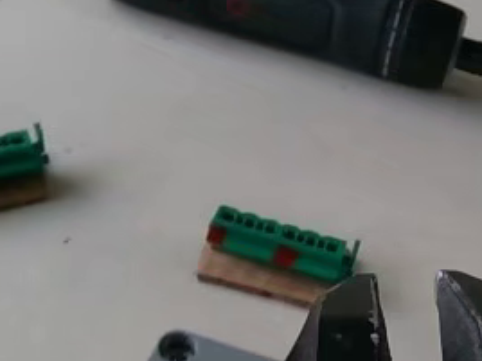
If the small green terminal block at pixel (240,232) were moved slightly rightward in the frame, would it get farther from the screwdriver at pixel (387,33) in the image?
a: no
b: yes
a
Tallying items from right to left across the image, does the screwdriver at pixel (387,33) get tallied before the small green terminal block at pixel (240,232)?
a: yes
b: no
a
